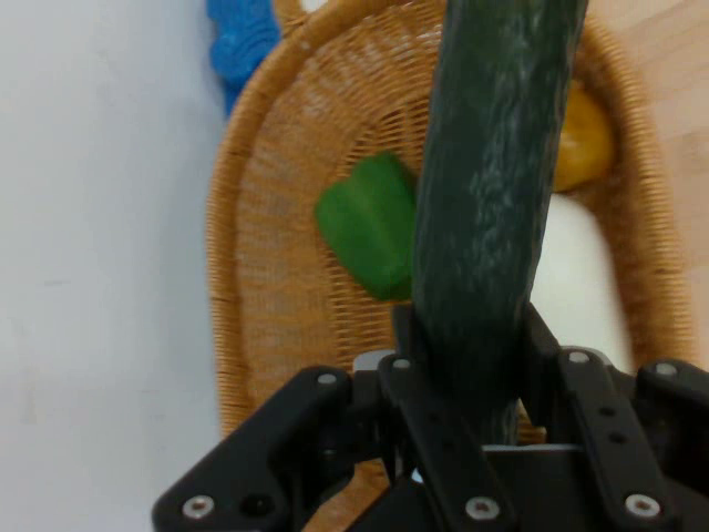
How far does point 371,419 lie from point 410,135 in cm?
31.9

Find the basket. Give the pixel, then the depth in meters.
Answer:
(260, 267), 0.451 meters

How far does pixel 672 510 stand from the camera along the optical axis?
0.093 meters

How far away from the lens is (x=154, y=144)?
23.07 inches

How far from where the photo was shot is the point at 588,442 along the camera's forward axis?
11.2cm

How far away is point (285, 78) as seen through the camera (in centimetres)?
43.4

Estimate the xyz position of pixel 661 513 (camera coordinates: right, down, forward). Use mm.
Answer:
(42, 34, 92)

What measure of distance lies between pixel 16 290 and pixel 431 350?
397 millimetres

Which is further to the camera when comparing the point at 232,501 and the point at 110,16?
the point at 110,16

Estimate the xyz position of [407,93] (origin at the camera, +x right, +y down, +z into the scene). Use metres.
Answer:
(0.034, -0.112, 0.440)

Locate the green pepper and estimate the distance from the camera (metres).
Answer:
(371, 225), 0.381 metres

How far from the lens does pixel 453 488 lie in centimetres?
9.8

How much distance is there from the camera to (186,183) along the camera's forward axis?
23.58 inches

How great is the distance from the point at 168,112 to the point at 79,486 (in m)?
0.320

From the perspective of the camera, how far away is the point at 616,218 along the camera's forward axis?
36.0 centimetres

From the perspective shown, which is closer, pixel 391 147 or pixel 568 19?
pixel 568 19

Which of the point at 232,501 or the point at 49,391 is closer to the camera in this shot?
the point at 232,501

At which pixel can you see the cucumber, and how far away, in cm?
[493,188], 15.3 cm

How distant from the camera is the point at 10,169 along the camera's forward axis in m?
0.488

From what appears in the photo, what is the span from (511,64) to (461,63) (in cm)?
1.1
